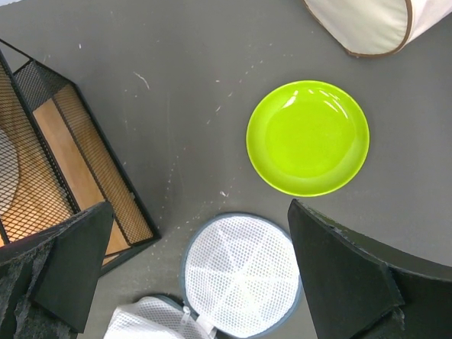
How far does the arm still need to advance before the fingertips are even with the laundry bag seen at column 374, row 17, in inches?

9.5 in

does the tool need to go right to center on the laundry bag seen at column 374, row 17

yes

